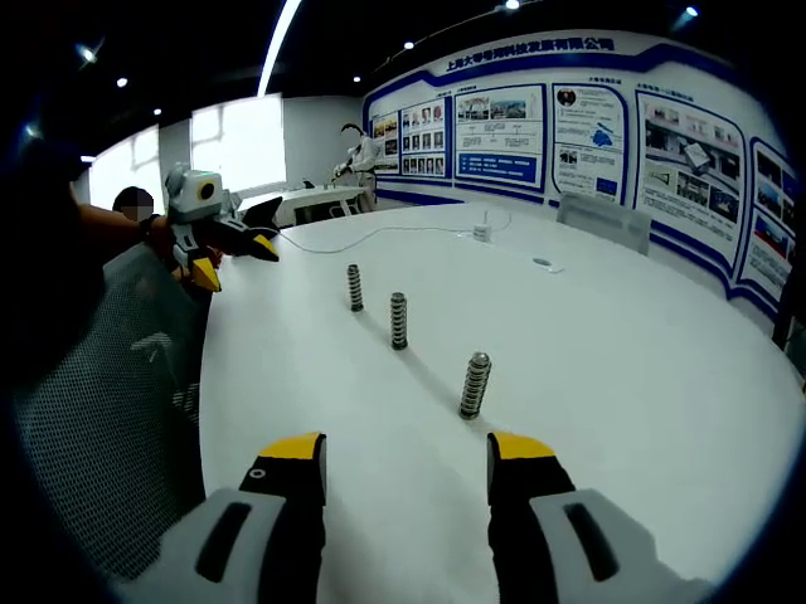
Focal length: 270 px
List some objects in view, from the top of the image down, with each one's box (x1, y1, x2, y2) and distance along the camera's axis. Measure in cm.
- blue white poster: [455, 84, 544, 190], 205.2 cm
- blue white poster: [400, 98, 447, 179], 287.6 cm
- blue white poster: [373, 112, 399, 175], 357.5 cm
- white table: [239, 185, 364, 226], 203.0 cm
- gray mesh chair: [557, 194, 651, 255], 79.2 cm
- metal spring: [348, 264, 364, 312], 30.7 cm
- metal spring: [390, 292, 408, 350], 24.1 cm
- metal spring: [458, 352, 491, 419], 16.6 cm

